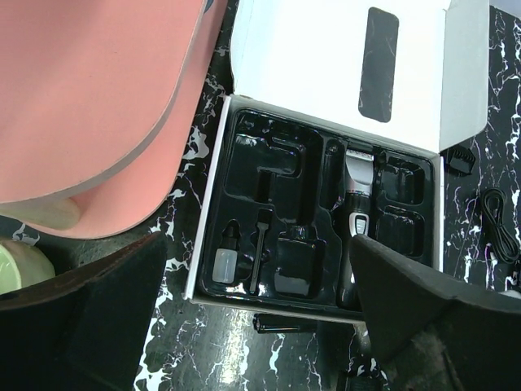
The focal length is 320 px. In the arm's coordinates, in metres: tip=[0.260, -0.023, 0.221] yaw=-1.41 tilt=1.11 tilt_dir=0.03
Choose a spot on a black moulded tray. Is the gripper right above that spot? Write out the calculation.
Black moulded tray: pixel (281, 166)
Going straight down, the gripper lands at: (215, 255)
Offset right in the image ≈ 0.078 m
Offset up in the image ≈ 0.109 m
Image right, in the arm's axes = (cos(yaw), sin(yaw)) = (cos(-1.41), sin(-1.41)) = (0.160, -0.987)
Image up, in the arm's axes = (-sin(yaw), cos(yaw)) = (0.987, 0.160)
Move = offset right · image right + offset up · image up = 0.078 · (0.160, -0.987) + 0.109 · (0.987, 0.160) = (0.120, -0.060) m
New position = tip + move = (0.260, -0.023) + (0.120, -0.060) = (0.380, -0.083) m
Distance to move = √(0.120² + (-0.060)²) = 0.134 m
Lined up (within 0.02 m)? 0.134 ≥ 0.02, so no
